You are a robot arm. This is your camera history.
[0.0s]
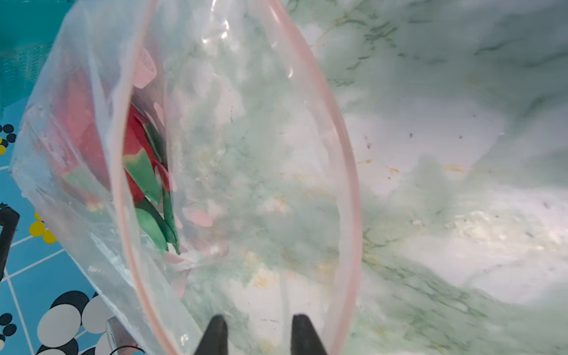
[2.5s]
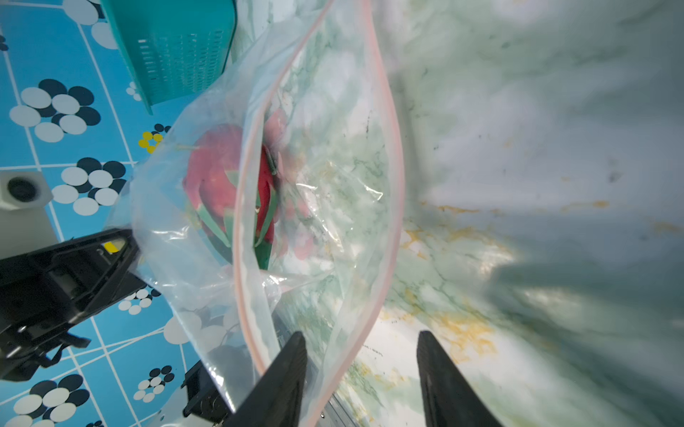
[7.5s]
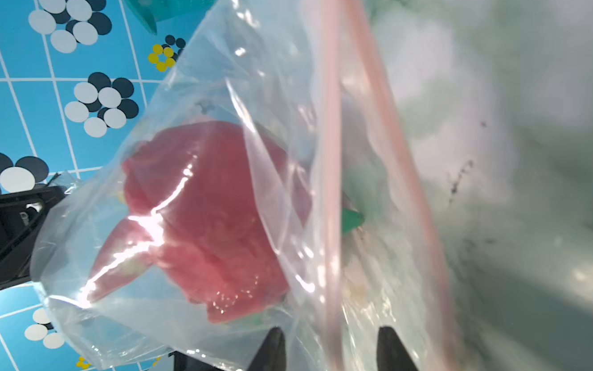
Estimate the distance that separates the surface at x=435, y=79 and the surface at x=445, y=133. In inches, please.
0.6 in
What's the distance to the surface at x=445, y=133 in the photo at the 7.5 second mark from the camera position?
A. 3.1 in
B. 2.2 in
A. 3.1 in
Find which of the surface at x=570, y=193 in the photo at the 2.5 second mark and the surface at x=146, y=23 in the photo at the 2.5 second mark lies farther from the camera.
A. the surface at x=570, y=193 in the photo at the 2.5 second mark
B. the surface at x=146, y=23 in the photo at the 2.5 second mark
B. the surface at x=146, y=23 in the photo at the 2.5 second mark
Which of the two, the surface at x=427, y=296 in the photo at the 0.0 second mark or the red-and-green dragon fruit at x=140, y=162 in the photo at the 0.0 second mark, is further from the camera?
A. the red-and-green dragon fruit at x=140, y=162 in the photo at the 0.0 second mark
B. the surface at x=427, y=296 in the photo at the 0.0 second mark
A. the red-and-green dragon fruit at x=140, y=162 in the photo at the 0.0 second mark
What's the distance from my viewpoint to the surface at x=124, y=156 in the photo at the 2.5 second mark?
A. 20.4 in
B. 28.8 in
A. 20.4 in
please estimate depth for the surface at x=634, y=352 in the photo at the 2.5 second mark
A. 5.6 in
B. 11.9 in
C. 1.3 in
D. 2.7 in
D. 2.7 in
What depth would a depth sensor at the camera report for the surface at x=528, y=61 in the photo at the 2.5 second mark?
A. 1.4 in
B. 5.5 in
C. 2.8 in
C. 2.8 in
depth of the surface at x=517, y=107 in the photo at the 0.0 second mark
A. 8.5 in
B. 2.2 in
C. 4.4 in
C. 4.4 in
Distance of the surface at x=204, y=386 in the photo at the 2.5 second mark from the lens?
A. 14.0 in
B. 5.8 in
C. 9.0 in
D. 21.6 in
A. 14.0 in
